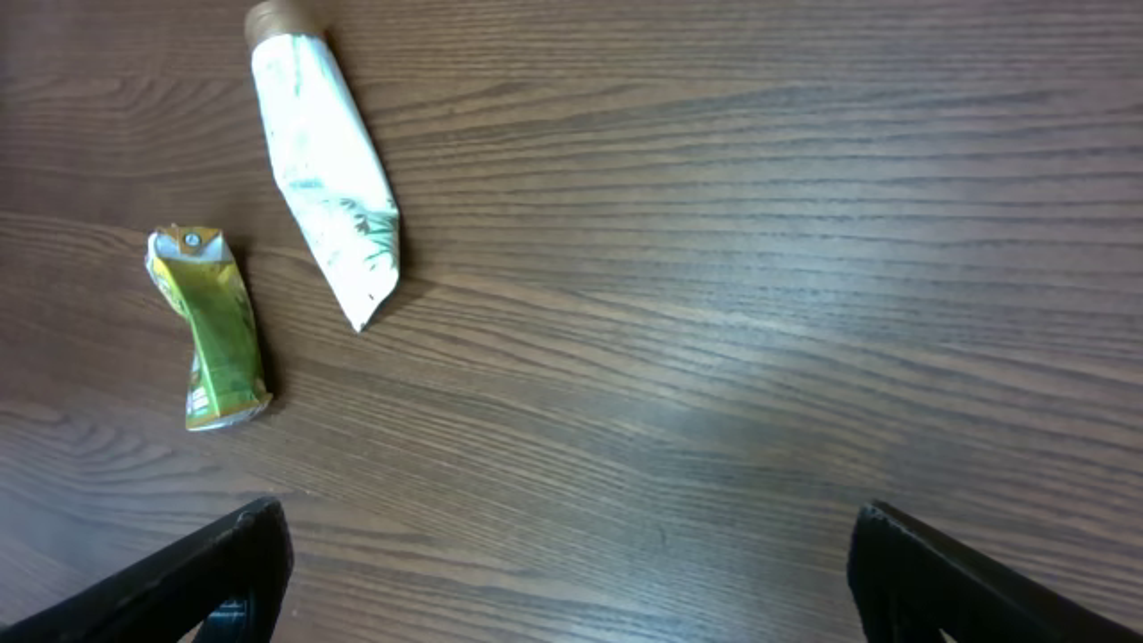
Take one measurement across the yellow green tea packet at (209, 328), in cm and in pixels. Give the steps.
Physical size ≈ 13.1 cm
Endpoints: (184, 227), (232, 421)
Size in pixels = √((232 − 184)² + (421 − 227)²) = 200 px
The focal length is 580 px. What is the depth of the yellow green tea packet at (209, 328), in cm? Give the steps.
Distance from the camera = focal length × physical size / size in pixels = 580 × 13.1 / 200 = 38.0 cm
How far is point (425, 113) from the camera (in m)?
0.373
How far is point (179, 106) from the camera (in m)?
0.453
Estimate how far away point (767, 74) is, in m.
0.300
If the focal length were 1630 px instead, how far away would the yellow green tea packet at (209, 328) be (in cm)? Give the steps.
Distance from the camera = focal length × physical size / size in pixels = 1630 × 13.1 / 200 = 106.8 cm
